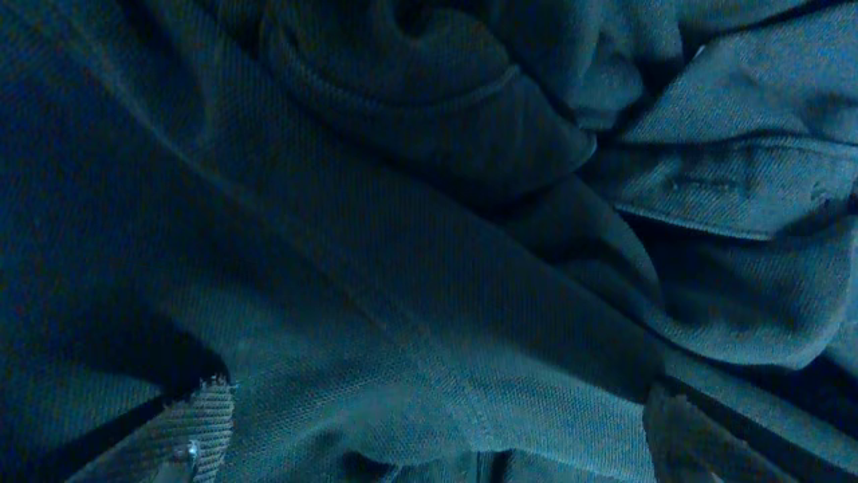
[request] Need the left-right offset of the garment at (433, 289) wrt the fingertips. In centimeters, please.
[reply] 0.1 cm to the right
[request] How far forward, along the gripper's axis, is the garment from the tips of the jaws in centimeters?
[reply] 1.0 cm
[request] What's the gripper-frame vertical offset between the gripper's line and the garment in centimeters?
[reply] 2.1 cm up
